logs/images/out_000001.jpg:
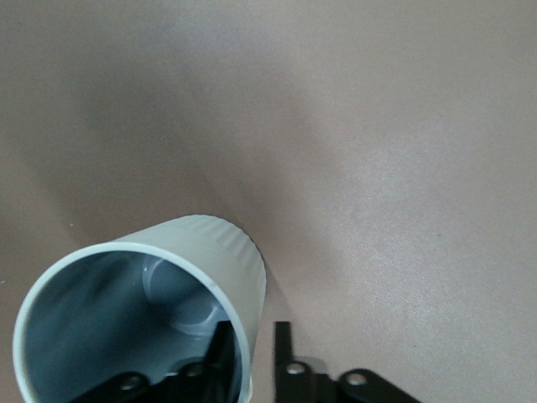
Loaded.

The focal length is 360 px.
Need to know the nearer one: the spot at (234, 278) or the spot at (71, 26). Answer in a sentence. Between the spot at (234, 278) and the spot at (71, 26), the lens is nearest to the spot at (234, 278).
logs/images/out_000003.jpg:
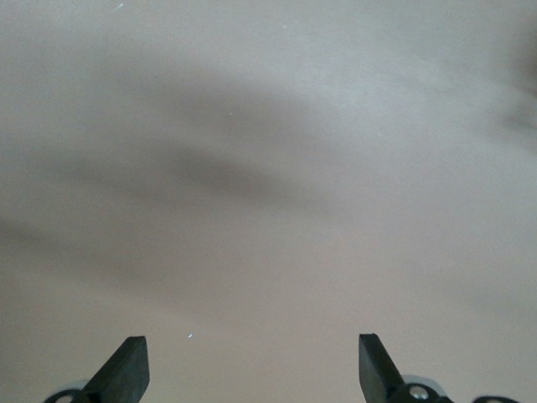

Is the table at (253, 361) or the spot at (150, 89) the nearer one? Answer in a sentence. In the depth comparison of the table at (253, 361) and the spot at (150, 89), the closer one is the spot at (150, 89).
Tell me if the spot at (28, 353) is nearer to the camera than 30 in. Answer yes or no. Yes
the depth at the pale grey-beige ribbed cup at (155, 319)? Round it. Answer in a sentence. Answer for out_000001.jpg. From the lens, the pale grey-beige ribbed cup at (155, 319) is about 8 in away.
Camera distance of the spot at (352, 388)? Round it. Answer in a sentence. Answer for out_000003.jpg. The distance between the lens and the spot at (352, 388) is 20 in.
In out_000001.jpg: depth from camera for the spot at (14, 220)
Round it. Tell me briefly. The spot at (14, 220) is at a depth of 9 in.
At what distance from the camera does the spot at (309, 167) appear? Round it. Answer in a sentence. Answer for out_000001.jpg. The z-distance from the camera to the spot at (309, 167) is 8 in.
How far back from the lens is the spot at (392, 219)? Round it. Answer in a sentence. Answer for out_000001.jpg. Looking through the camera, the spot at (392, 219) is about 8 in away.
